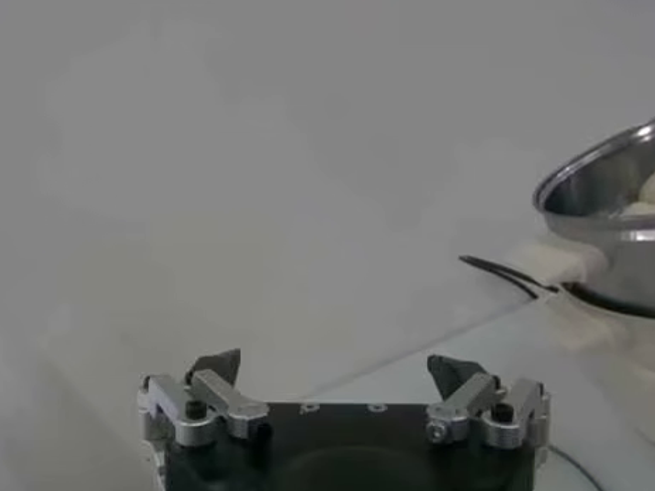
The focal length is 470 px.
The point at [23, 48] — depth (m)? 0.576 m
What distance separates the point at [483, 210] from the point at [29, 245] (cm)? 63.7 cm
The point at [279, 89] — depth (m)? 0.614 m
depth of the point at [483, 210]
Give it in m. 0.670 m
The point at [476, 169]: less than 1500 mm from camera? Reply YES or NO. YES
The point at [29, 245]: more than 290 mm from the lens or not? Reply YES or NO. YES
